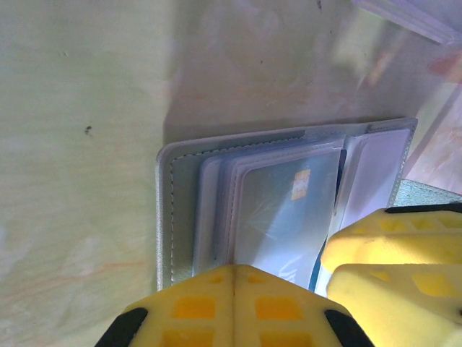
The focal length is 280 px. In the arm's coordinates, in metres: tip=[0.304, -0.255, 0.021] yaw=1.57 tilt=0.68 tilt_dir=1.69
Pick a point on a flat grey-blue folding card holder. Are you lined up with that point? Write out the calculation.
Flat grey-blue folding card holder: pixel (164, 217)
Where the gripper would land if lowered vertically: (234, 262)
Error right in the image: about -0.019 m
Error up in the image: about 0.021 m
Image right, in the arm's axes = (cos(yaw), sin(yaw)) = (cos(1.57), sin(1.57)) = (0.001, 1.000)
Image up, in the arm's axes = (-sin(yaw), cos(yaw)) = (-1.000, 0.001)
Move = error right * image right + error up * image up = -0.019 * (0.001, 1.000) + 0.021 * (-1.000, 0.001) = (-0.021, -0.019) m
Goal = tip + move = (0.304, -0.255) + (-0.021, -0.019) = (0.283, -0.274) m
Length of the move = sqrt((-0.021)^2 + (-0.019)^2) = 0.028 m
Lined up (within 0.02 m)? 0.028 >= 0.02, so no
